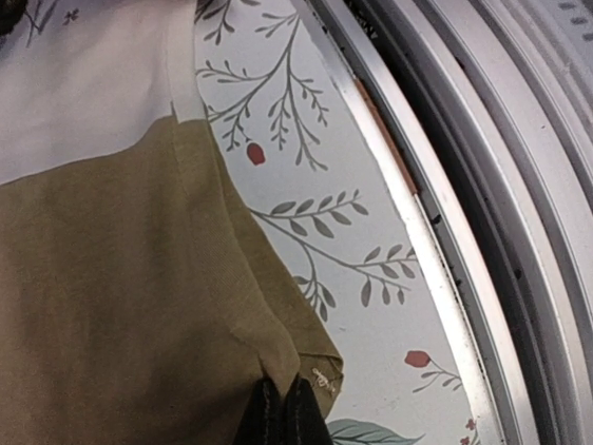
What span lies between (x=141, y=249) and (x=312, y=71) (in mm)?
88

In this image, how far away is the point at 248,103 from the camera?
0.410 feet

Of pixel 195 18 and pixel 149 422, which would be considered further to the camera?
pixel 195 18

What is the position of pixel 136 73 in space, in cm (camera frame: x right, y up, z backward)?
(-6.5, 6.1, -12.8)

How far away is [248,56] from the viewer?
129mm

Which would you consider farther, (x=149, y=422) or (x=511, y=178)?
(x=511, y=178)

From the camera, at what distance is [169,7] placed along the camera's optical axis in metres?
0.135

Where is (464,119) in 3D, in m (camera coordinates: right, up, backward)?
(0.066, 0.039, -0.126)

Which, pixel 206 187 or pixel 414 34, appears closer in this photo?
pixel 206 187

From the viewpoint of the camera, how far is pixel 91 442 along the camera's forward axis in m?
0.091

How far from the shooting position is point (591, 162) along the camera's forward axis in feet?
0.390

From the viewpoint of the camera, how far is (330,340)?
4.23 inches

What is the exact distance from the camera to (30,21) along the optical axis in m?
0.139

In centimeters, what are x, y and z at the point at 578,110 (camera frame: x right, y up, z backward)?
(12.8, 4.9, -12.3)

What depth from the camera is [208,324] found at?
3.92 inches

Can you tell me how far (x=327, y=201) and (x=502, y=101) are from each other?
0.281 ft

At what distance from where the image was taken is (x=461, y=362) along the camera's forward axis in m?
0.107

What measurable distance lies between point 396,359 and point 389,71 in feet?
0.398

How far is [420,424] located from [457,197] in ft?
0.293

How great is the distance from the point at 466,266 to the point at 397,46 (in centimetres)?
10.0

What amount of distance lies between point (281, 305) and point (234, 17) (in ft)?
0.383
